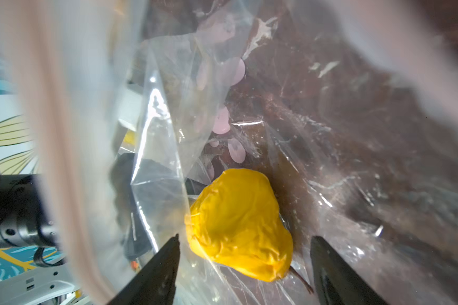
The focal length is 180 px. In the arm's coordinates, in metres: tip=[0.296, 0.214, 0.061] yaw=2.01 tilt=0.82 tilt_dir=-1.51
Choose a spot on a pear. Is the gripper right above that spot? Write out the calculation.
Pear: pixel (238, 221)
Spot straight below the gripper: (296, 207)
Gap right in the picture ≈ -0.018 m
Gap up in the picture ≈ -0.001 m
Picture right, in the arm's axes = (cos(yaw), sin(yaw)) = (cos(2.01), sin(2.01)) = (-0.425, 0.905)
Picture up, in the arm's axes = (-sin(yaw), cos(yaw)) = (-0.905, -0.425)
Move = gap right * picture right + gap up * picture up = -0.018 * (-0.425, 0.905) + (-0.001) * (-0.905, -0.425) = (0.009, -0.016) m
New position = tip + move = (0.296, 0.214) + (0.009, -0.016) = (0.305, 0.198) m
Length of the move = sqrt(0.009^2 + (-0.016)^2) = 0.018 m
Lined up (within 0.02 m)? 0.018 < 0.02, so yes
